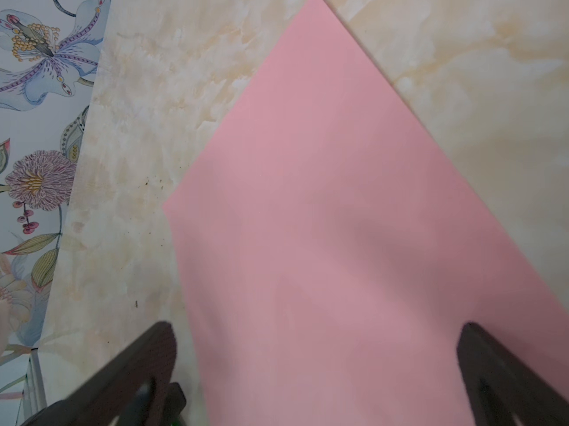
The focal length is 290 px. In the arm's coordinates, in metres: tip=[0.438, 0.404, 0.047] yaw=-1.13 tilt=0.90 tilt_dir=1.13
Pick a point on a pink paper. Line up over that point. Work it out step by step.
Pink paper: pixel (345, 251)
Going straight down, the gripper lands at: (364, 324)
Offset right in the image ≈ -0.008 m
Offset up in the image ≈ 0.027 m
Image right, in the arm's axes = (cos(yaw), sin(yaw)) = (cos(-1.13), sin(-1.13)) = (0.427, -0.904)
Image up, in the arm's axes = (-sin(yaw), cos(yaw)) = (0.904, 0.427)
Move = offset right * image right + offset up * image up = -0.008 * (0.427, -0.904) + 0.027 * (0.904, 0.427) = (0.021, 0.019) m
Goal = tip + move = (0.438, 0.404) + (0.021, 0.019) = (0.459, 0.423) m
Length of the move = sqrt(0.021^2 + 0.019^2) = 0.028 m
Already lined up (within 0.02 m)? 0.028 >= 0.02, so no
